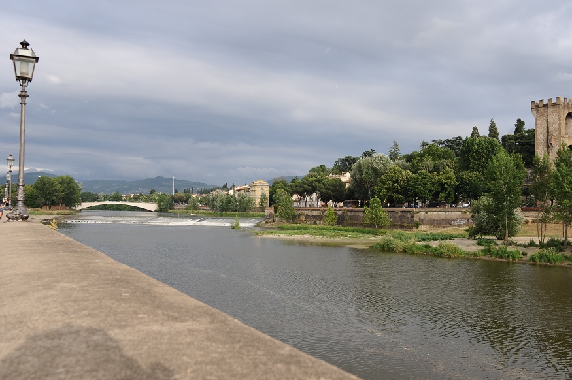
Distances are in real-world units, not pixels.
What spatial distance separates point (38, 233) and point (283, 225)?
65091 mm

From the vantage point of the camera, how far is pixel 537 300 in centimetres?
2022

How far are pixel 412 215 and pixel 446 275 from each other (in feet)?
106

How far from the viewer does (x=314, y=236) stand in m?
57.1

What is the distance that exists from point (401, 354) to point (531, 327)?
5.98 meters

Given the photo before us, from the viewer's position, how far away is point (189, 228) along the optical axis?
71448mm

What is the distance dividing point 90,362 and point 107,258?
3724 mm

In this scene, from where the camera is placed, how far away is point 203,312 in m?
2.96

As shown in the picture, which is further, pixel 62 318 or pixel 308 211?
pixel 308 211

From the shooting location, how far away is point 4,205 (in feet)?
108

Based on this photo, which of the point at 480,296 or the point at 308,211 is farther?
the point at 308,211

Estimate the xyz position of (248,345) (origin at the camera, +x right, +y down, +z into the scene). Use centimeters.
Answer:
(-19, 81, 236)

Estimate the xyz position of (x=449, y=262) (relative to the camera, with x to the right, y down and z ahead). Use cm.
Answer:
(1167, 516, 3295)

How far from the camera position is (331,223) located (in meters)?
69.7

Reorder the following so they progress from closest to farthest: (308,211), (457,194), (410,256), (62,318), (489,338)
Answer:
(62,318) < (489,338) < (410,256) < (457,194) < (308,211)

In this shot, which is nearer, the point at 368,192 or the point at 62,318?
the point at 62,318

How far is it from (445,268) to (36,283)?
29250 mm

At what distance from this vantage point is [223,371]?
2.03 m

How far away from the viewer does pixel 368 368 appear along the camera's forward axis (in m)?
11.9

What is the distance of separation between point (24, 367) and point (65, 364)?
6.7 inches

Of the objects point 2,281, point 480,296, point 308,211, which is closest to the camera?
point 2,281

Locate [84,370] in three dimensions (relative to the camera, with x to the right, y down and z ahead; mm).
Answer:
(-918, 824, 2063)

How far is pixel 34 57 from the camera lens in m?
12.4
